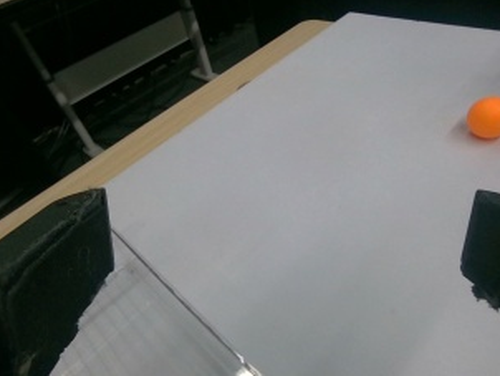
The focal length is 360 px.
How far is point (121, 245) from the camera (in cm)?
35.0
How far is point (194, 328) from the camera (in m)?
0.27
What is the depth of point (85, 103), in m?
1.92
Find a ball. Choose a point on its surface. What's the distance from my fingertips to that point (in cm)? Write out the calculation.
Where the fingertips would meet: at (287, 198), depth ≈ 11.2 cm
Ball: at (490, 118), depth ≈ 33.4 cm
Forward = object depth − fingertip depth = 33.4 − 11.2 = 22.2 cm
Right of the fingertips ≈ 21.2 cm
Down from the fingertips ≈ -6.1 cm
Distance = √(forward² + right² + down²) = √(22.2² + 21.2² + (-6.1)²) = 31.3 cm
